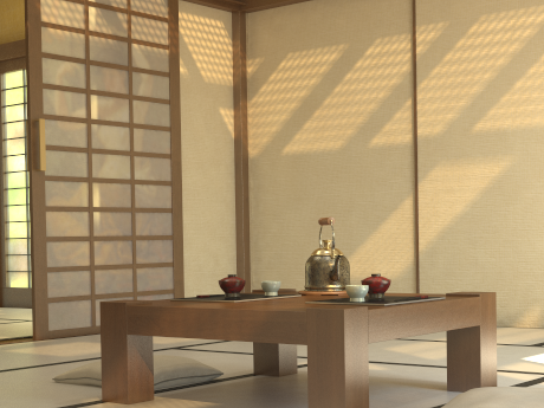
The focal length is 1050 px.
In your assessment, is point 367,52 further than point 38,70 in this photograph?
Yes

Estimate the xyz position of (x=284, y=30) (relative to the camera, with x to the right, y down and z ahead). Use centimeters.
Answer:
(8, -123, 761)

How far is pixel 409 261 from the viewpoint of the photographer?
697 centimetres

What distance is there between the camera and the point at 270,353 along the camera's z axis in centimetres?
424

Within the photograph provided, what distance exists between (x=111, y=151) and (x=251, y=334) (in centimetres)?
356

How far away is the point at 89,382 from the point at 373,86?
3755mm

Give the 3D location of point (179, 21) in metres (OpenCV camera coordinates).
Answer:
(-0.64, -1.25, 7.29)

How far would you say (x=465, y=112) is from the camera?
6738 millimetres

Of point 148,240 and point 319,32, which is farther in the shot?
point 319,32

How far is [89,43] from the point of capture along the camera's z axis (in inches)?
254

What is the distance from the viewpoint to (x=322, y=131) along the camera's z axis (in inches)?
291

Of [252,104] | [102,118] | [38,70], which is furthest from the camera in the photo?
[252,104]

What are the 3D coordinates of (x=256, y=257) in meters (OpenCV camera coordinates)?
(-0.12, 0.39, 7.72)

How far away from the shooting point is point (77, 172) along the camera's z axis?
6.33m

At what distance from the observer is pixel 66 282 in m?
6.21

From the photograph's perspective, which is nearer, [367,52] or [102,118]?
[102,118]

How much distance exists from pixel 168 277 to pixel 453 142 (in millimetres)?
2032

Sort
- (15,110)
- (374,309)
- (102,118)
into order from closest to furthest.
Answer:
(374,309)
(102,118)
(15,110)

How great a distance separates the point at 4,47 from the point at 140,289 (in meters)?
3.59

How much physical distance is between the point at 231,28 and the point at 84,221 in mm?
2135

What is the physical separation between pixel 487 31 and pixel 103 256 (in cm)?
274

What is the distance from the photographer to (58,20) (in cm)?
626

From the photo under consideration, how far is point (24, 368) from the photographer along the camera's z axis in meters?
4.60
